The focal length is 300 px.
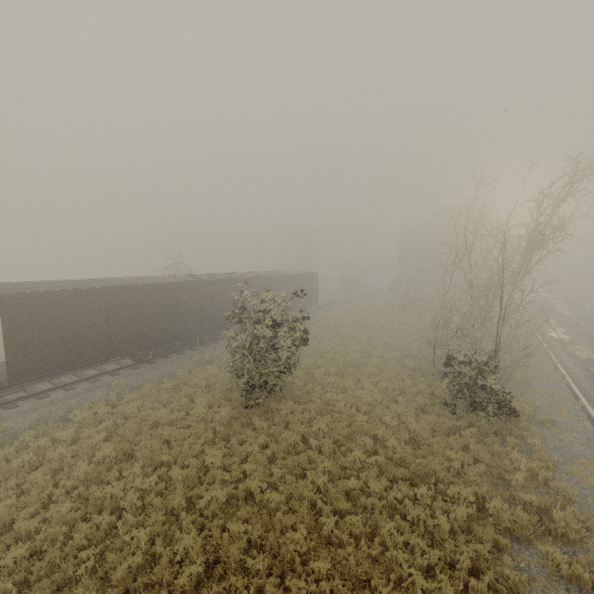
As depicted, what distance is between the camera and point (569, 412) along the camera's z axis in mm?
13406

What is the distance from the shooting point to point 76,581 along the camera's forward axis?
6355 millimetres

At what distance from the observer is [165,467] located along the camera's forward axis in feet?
32.3

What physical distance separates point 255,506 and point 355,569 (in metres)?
2.80

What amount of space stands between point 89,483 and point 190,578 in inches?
177

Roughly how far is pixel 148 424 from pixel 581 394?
20434 mm

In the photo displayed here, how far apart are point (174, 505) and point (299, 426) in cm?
482

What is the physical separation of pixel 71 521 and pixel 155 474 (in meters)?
2.05

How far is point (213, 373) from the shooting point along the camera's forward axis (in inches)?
674

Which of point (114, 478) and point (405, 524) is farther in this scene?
point (114, 478)

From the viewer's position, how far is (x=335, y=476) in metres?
9.13

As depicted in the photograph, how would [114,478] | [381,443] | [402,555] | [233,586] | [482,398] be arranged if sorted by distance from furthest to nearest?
1. [482,398]
2. [381,443]
3. [114,478]
4. [402,555]
5. [233,586]

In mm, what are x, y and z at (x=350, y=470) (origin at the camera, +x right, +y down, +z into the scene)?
(1756, 5696, 9773)

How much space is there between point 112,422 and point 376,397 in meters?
11.2

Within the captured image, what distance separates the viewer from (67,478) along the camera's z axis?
358 inches

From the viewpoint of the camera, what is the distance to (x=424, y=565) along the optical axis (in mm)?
6539

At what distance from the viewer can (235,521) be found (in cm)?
777

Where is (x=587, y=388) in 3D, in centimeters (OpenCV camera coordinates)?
(1519, 479, 1555)

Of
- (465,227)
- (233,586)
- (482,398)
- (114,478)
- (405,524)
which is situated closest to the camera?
(233,586)

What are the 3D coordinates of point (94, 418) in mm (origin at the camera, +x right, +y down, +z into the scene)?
(-8669, 5177, 12695)

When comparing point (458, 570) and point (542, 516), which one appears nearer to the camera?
point (458, 570)
